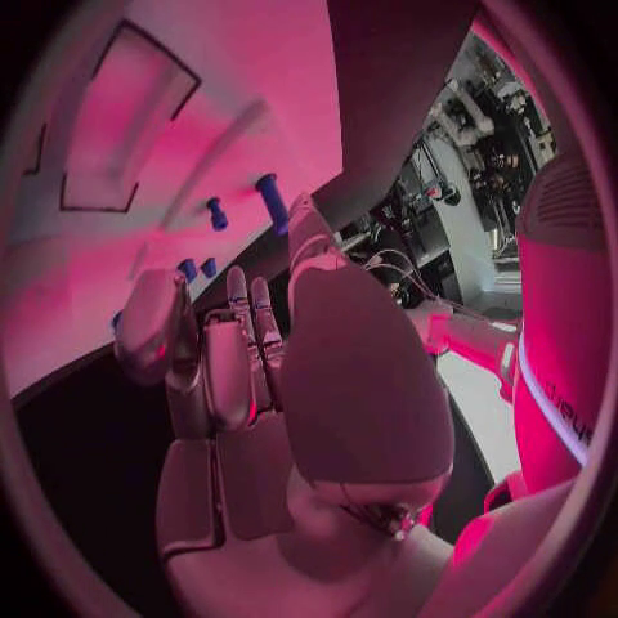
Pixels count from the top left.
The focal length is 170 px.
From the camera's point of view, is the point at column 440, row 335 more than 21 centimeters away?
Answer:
Yes
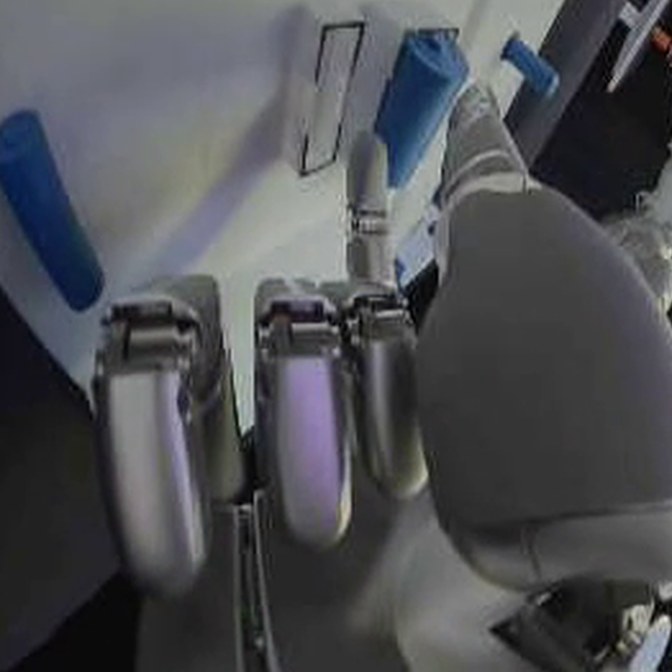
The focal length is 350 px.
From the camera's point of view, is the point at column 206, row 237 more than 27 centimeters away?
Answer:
No
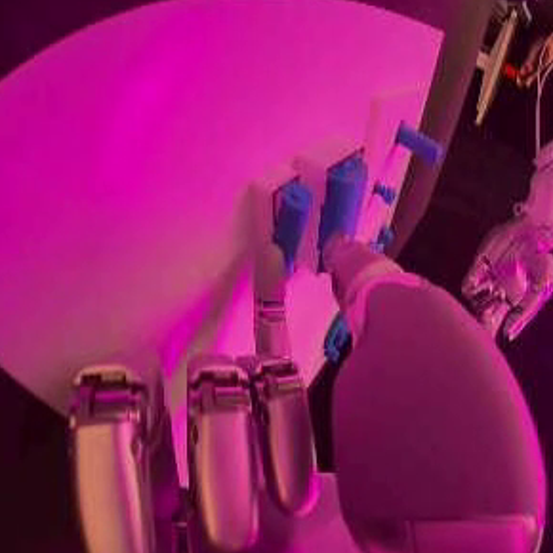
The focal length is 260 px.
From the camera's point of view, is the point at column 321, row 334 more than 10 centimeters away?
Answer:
Yes
